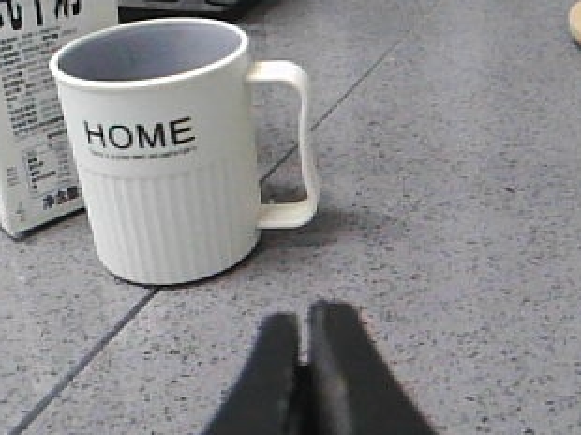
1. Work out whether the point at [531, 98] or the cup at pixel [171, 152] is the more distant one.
point at [531, 98]
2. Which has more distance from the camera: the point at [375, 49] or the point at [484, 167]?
point at [375, 49]
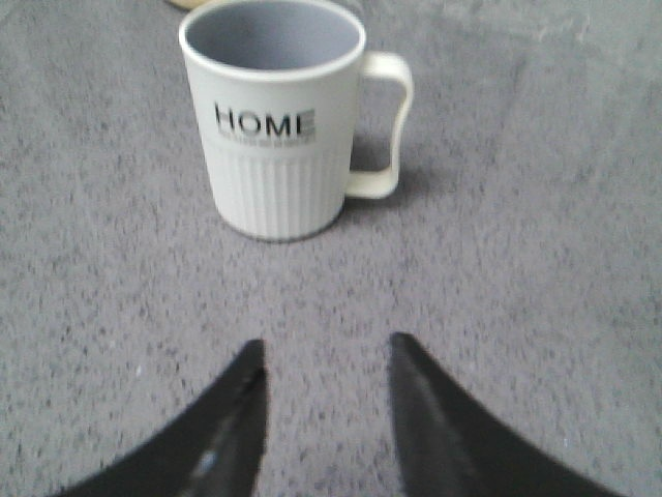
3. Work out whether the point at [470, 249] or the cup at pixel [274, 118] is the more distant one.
point at [470, 249]
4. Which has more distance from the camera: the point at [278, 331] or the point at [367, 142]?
point at [367, 142]
